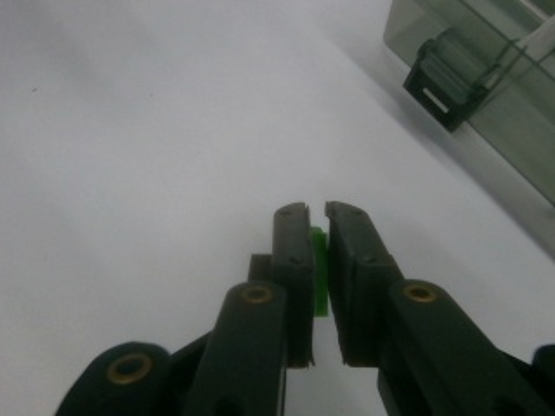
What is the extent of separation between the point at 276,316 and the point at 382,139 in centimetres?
10.5

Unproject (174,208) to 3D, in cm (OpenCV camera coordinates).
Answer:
(-3.9, 0.0, 14.5)

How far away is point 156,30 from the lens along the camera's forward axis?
168 millimetres

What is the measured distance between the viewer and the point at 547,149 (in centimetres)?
12.0

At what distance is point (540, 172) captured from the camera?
0.13m

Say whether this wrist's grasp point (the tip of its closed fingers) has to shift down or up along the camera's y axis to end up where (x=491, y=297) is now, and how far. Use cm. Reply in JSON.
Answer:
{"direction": "down", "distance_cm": 2.3}

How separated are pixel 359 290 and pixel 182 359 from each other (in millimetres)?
35

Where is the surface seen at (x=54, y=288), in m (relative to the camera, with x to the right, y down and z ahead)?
(-0.082, 0.030, 0.139)

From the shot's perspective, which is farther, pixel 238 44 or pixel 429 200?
pixel 238 44

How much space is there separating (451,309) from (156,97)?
0.14 metres

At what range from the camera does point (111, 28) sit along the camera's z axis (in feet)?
0.56

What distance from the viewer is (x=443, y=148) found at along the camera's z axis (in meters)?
0.14

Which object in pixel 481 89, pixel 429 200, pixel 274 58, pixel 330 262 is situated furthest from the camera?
pixel 274 58

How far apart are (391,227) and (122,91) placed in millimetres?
124

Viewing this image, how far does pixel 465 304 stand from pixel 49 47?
20.1 cm

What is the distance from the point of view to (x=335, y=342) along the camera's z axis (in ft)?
0.42

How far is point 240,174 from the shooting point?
147mm

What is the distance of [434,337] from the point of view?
0.06 metres

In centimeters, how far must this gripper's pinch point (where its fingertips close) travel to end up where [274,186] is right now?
3.9

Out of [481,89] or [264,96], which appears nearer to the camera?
[481,89]

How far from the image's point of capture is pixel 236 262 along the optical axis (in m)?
0.14

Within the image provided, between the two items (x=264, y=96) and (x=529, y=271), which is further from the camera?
(x=264, y=96)

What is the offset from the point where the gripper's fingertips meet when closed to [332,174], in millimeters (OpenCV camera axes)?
(10, -22, 33)

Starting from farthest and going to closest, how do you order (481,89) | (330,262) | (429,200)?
1. (429,200)
2. (481,89)
3. (330,262)

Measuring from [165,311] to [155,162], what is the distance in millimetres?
58

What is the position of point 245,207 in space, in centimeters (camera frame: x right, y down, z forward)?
(-1.2, 0.0, 14.3)

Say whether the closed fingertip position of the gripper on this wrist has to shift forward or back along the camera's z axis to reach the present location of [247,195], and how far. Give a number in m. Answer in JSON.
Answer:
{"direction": "forward", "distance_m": 0.033}
